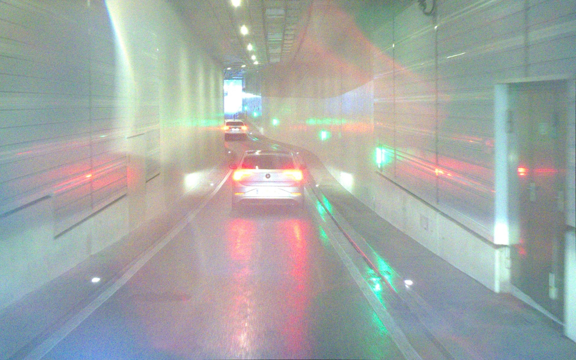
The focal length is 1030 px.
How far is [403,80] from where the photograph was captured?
1884cm

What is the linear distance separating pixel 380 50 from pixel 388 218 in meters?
4.03

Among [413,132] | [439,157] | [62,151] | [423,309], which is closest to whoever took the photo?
[423,309]

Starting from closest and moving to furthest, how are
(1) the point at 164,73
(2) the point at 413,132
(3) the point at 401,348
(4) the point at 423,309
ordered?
(3) the point at 401,348 < (4) the point at 423,309 < (2) the point at 413,132 < (1) the point at 164,73

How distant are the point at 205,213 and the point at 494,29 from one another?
13606 mm

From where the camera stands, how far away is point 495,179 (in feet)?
36.1

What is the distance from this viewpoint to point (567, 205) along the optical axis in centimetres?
863

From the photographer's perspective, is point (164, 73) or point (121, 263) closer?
point (121, 263)

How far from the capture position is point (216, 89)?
40.5 metres

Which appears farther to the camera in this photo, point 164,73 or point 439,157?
point 164,73

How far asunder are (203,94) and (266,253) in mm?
11821

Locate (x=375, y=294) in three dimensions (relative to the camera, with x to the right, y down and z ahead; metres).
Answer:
(1.00, 1.30, 11.43)

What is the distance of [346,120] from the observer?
36077 millimetres

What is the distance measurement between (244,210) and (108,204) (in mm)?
8124

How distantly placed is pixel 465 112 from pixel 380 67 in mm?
11172

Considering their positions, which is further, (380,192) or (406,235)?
(380,192)

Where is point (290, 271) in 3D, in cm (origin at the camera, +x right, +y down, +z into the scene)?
(10, 211, 2290)

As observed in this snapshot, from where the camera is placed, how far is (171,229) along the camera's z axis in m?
19.4

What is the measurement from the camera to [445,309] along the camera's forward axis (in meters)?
10.1

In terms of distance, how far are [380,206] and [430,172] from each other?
8.24m

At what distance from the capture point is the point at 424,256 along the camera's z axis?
15134 mm

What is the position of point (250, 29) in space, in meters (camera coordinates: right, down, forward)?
(-1.03, -4.21, 29.67)

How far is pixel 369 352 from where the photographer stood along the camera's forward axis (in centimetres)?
798
